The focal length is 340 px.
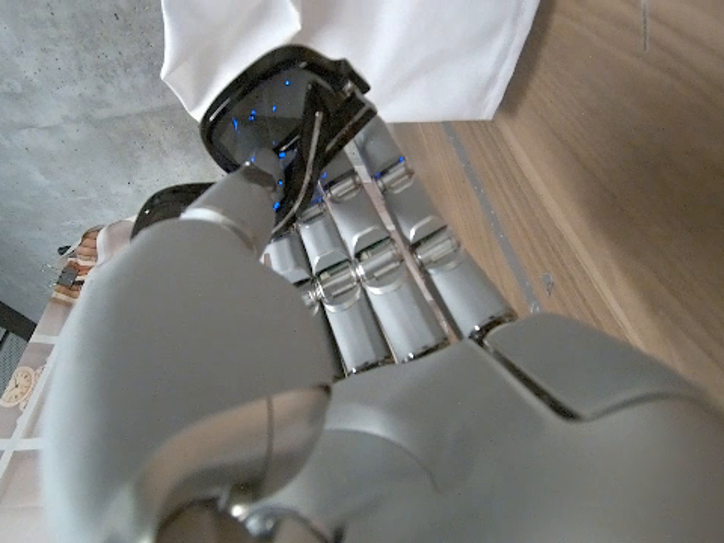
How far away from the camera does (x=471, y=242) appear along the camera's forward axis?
0.457 m

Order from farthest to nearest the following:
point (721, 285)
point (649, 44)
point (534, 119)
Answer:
1. point (534, 119)
2. point (649, 44)
3. point (721, 285)

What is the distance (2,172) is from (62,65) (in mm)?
371

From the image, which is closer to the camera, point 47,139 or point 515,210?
point 515,210

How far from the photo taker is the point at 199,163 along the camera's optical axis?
86.3cm

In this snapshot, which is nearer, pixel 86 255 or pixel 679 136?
pixel 679 136

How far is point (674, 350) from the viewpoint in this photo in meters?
0.197

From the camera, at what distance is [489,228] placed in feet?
1.313

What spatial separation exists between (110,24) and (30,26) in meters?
0.148

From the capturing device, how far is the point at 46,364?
0.615 m

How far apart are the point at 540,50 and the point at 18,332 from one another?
178.8 cm

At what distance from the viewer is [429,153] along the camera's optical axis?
1.964 feet

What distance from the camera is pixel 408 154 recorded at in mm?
753

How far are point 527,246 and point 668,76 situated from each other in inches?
6.18

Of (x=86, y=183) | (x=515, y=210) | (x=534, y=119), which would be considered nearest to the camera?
(x=534, y=119)

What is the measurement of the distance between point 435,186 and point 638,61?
38.4cm

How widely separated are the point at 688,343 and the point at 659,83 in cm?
12.3

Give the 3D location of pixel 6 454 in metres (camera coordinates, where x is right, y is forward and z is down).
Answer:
(-0.617, 0.512, 0.293)

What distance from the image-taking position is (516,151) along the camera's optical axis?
33.1cm

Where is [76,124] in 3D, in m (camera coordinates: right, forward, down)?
(-0.674, 0.728, -0.319)

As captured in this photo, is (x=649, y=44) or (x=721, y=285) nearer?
(x=721, y=285)

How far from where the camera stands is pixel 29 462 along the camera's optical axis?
0.505 m

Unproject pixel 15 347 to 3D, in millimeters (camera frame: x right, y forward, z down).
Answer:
(-1356, 1166, 273)
